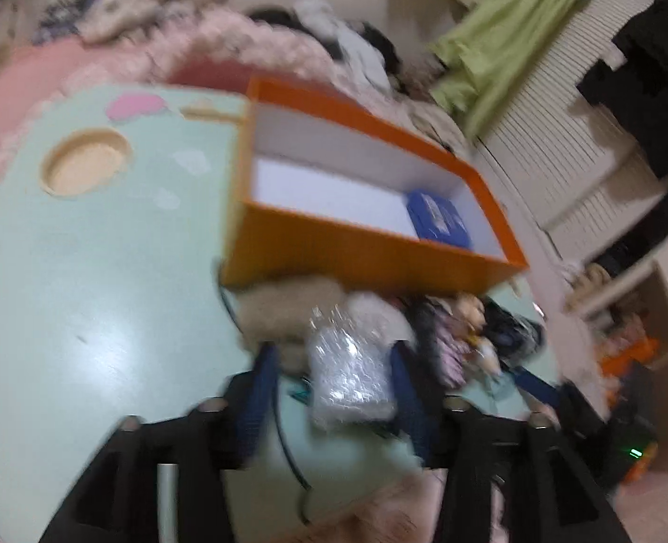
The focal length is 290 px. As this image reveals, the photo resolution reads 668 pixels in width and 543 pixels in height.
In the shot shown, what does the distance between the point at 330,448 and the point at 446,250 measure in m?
0.126

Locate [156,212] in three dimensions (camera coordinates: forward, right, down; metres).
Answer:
(0.151, -0.108, -0.036)

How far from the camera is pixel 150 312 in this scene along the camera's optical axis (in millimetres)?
124

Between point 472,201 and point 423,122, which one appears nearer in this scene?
point 472,201

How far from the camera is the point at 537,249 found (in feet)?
2.494

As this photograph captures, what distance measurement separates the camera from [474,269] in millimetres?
188

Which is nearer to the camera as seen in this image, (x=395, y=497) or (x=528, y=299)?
(x=395, y=497)

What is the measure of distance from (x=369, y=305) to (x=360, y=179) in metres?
0.148

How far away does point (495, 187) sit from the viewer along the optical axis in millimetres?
900

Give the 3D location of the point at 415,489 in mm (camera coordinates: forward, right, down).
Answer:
(135, 49, 132)

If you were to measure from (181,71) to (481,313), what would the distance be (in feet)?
1.300

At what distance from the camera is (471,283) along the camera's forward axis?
8.27 inches

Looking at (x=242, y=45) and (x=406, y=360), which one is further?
(x=242, y=45)

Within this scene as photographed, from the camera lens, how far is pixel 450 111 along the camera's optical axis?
2.945 feet

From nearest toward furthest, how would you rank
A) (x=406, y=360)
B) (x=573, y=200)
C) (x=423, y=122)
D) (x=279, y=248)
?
(x=406, y=360), (x=279, y=248), (x=573, y=200), (x=423, y=122)

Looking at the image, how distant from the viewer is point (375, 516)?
117 mm

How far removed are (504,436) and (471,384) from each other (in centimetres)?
16.5

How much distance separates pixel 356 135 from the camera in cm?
22.5

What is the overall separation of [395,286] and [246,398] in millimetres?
128

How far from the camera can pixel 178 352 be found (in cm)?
12.2

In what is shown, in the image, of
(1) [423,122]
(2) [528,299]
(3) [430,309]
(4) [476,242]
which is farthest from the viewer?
(1) [423,122]

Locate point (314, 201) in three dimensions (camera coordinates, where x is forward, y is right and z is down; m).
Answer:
(0.219, -0.015, -0.054)

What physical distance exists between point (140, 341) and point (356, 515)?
143 mm
